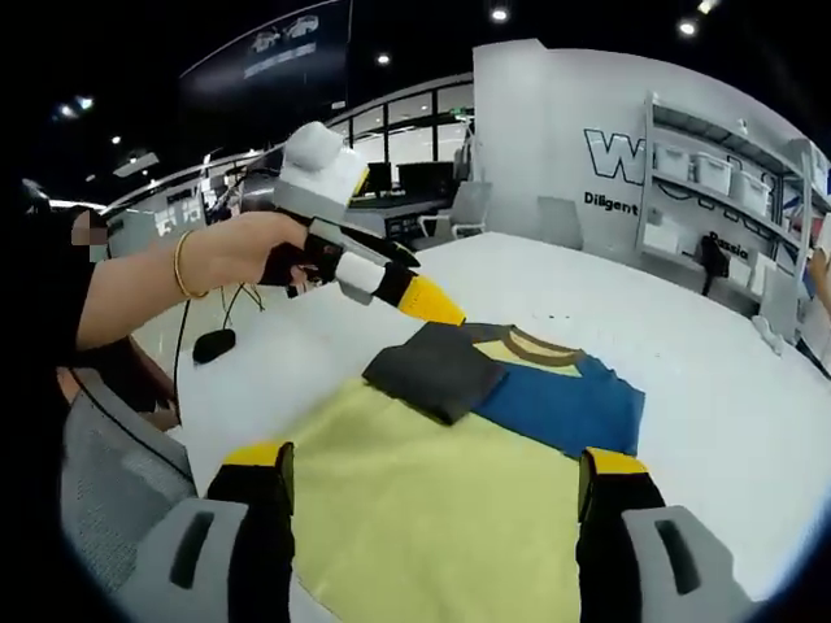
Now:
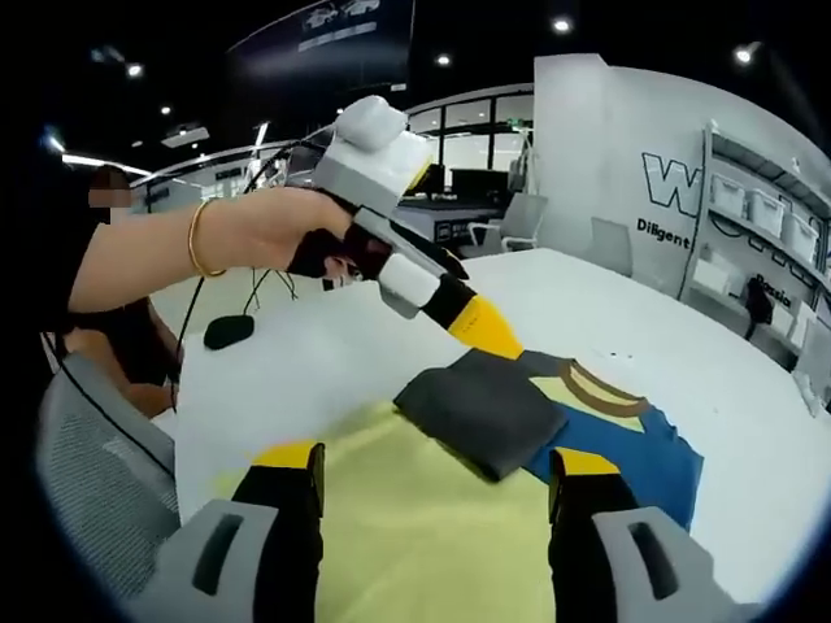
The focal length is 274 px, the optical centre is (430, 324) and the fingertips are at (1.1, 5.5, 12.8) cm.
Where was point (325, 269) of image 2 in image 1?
[291, 277]
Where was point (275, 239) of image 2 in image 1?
[248, 257]
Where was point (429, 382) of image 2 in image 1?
[388, 357]
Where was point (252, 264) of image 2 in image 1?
[230, 282]
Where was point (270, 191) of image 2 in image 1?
[239, 218]
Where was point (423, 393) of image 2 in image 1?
[384, 366]
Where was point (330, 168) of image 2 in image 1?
[284, 189]
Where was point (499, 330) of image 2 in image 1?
[440, 302]
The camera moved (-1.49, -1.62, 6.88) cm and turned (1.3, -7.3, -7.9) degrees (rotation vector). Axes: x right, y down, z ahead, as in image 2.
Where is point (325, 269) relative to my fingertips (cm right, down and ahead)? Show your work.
Match in image 1: (291, 277)
Lens distortion: too large to triangulate
Depth ≈ 19.3 cm
Right of the camera ≈ -7.9 cm
Down from the camera ≈ -4.2 cm
Offset = (right, down, depth) − fingertips = (-7.9, -4.2, 19.3) − (1.1, 5.5, 12.8) = (-9.0, -9.7, 6.5) cm
Between the fingers? no
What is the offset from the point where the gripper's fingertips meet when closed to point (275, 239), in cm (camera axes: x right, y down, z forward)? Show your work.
Match in image 1: (248, 257)
Lens distortion: too large to triangulate
Depth ≈ 15.5 cm
Right of the camera ≈ -10.3 cm
Down from the camera ≈ -5.7 cm
Offset = (right, down, depth) − fingertips = (-10.3, -5.7, 15.5) − (1.1, 5.5, 12.8) = (-11.4, -11.2, 2.7) cm
Between the fingers? no
